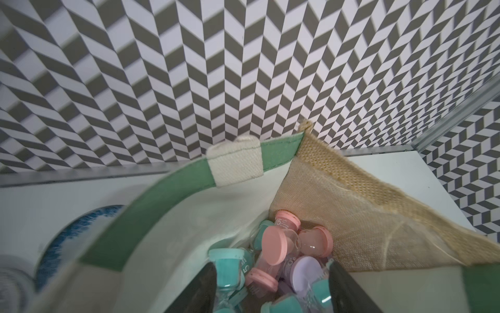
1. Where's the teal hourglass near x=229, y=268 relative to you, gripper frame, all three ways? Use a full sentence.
0.037 m to the left, 0.107 m down and 0.069 m forward to get there.
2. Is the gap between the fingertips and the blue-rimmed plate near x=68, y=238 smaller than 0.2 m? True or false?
False.
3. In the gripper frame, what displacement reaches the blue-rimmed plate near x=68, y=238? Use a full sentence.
Shift 0.264 m to the left, 0.104 m down and 0.108 m forward.
